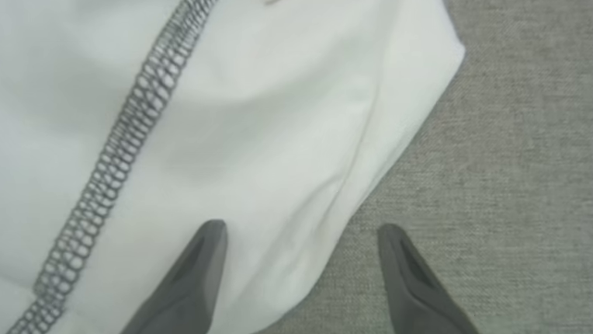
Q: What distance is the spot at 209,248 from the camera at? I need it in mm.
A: 93mm
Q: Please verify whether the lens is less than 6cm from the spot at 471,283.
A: No
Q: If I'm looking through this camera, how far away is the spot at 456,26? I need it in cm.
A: 13.5cm
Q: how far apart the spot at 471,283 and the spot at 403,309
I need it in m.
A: 0.042m
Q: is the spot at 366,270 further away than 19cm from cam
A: No
